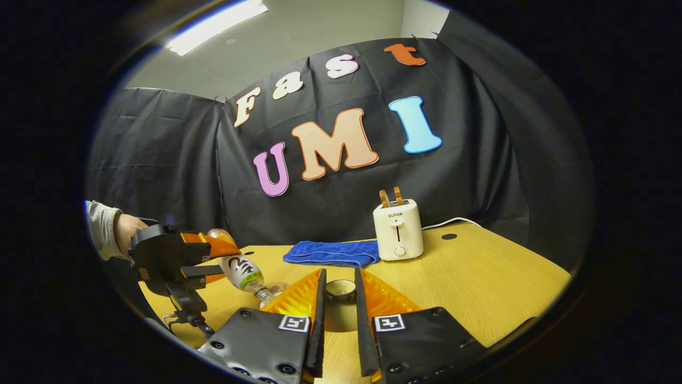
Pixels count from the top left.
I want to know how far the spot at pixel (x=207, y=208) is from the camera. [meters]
1.049 meters or so.
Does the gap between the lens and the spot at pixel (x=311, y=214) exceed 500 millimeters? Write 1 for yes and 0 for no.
1
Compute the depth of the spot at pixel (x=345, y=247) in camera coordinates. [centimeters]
Somewhere near 55.6 centimeters.
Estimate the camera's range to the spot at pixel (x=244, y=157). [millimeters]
Estimated at 1078 millimeters.
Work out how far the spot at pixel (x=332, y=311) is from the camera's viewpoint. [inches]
3.7 inches or so.
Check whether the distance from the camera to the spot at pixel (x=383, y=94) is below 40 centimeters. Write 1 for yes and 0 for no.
0
